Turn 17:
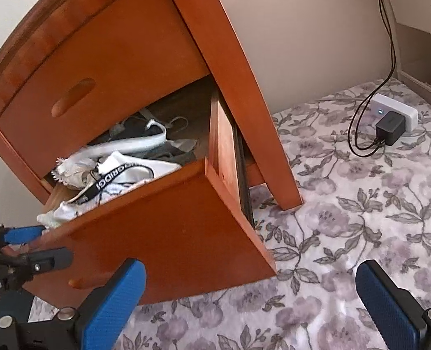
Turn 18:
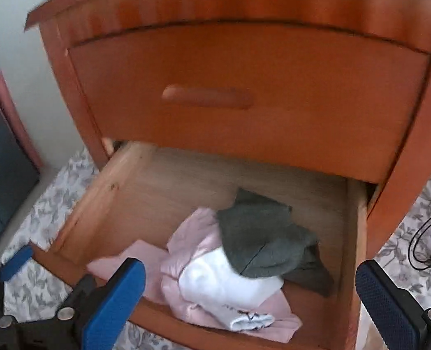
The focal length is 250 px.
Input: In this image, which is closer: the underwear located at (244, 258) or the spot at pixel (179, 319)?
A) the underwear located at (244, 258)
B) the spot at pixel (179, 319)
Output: B
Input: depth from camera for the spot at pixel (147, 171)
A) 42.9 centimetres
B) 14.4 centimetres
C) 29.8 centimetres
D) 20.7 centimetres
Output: A
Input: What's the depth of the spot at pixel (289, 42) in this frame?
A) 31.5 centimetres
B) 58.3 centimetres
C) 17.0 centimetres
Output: C
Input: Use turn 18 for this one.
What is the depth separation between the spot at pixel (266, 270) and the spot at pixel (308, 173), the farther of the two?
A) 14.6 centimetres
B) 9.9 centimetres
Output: A
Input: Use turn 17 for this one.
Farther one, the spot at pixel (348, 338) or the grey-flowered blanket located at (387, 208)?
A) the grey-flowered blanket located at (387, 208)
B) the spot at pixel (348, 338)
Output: A
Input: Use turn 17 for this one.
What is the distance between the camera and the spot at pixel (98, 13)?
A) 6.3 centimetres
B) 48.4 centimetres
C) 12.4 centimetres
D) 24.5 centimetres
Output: D
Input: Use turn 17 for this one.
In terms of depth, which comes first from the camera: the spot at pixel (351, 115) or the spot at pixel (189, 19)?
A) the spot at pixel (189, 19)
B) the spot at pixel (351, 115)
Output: A
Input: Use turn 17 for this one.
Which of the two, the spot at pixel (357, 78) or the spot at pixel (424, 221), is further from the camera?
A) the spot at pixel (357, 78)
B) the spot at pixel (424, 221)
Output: A
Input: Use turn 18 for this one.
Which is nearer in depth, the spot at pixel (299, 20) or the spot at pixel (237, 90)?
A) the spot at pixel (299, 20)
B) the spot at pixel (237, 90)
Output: A
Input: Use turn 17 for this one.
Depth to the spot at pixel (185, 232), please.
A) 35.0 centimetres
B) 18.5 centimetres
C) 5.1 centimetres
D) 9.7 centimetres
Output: B
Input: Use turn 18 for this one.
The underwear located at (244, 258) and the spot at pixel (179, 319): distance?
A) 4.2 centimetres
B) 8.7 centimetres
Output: B
